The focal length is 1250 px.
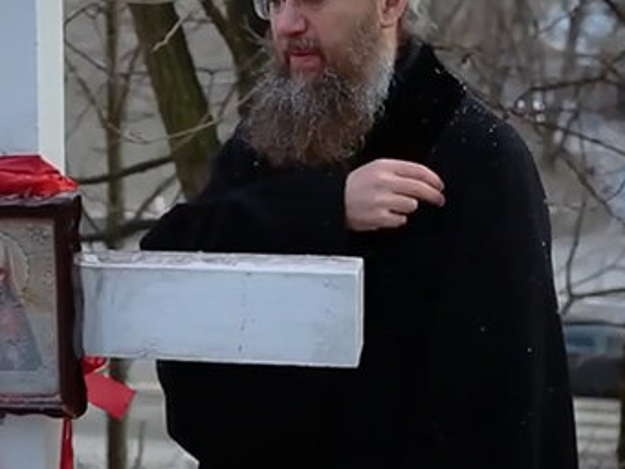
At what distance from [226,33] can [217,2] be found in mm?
376

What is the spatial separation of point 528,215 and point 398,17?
32 centimetres

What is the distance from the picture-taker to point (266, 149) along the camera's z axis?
166 cm

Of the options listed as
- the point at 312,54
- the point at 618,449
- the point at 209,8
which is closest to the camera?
the point at 312,54

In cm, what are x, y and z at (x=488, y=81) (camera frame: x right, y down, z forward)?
(66, -58, 482)

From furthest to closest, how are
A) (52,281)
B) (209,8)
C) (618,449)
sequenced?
1. (618,449)
2. (209,8)
3. (52,281)

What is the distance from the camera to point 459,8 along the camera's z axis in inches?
220

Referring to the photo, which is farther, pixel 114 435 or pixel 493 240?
pixel 114 435

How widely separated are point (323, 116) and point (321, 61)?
0.07 m

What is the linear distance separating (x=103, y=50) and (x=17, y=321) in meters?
4.25

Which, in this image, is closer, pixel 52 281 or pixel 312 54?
pixel 52 281

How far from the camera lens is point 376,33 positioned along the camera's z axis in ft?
5.38

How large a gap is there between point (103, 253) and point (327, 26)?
0.45 meters

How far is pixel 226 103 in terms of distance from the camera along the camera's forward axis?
4.52 m

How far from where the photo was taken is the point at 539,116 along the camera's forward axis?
15.3ft

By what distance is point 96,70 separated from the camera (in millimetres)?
5460

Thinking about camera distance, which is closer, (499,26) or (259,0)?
(259,0)

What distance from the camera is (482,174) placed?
5.34ft

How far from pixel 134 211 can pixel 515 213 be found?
4.35 metres

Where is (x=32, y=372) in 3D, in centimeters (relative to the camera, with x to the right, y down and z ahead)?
(-30, 15, 131)

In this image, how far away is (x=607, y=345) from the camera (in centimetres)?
713

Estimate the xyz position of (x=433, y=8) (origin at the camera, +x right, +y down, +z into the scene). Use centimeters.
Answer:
(53, -99, 555)

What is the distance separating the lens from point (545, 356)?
169cm
